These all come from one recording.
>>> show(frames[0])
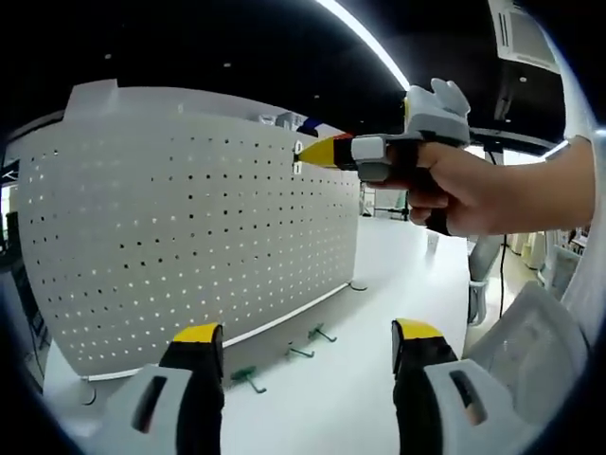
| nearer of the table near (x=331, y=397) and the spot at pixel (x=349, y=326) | table near (x=331, y=397) |
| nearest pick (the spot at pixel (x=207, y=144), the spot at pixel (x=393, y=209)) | spot at pixel (x=207, y=144) |
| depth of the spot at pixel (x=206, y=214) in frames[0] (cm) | 25.1 |
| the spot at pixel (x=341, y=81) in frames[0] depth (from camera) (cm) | 245.9 |
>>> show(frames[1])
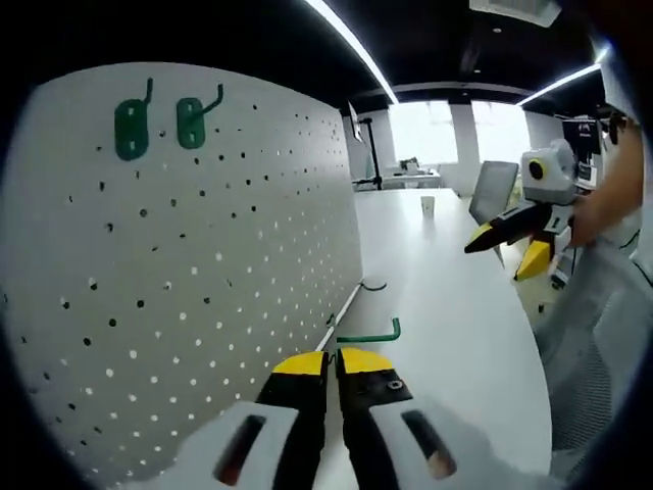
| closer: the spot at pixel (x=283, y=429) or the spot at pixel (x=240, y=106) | spot at pixel (x=283, y=429) |
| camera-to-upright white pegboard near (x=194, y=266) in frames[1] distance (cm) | 13.7 |
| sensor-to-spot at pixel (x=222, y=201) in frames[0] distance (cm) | 26.5 |
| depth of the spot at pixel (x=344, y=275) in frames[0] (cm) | 53.9 |
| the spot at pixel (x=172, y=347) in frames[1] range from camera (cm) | 11.3 |
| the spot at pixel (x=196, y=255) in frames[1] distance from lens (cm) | 13.9 |
